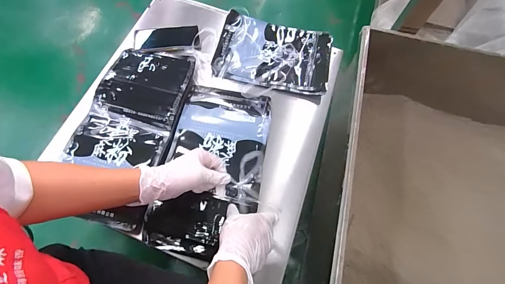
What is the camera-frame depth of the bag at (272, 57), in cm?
65.7
